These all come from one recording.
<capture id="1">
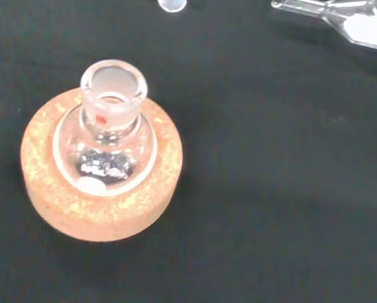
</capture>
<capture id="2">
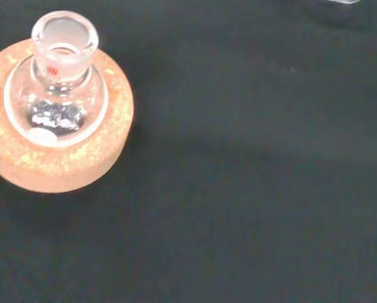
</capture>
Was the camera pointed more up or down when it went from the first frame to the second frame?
down
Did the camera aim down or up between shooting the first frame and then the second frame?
down
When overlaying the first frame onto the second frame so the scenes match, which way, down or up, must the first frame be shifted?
up
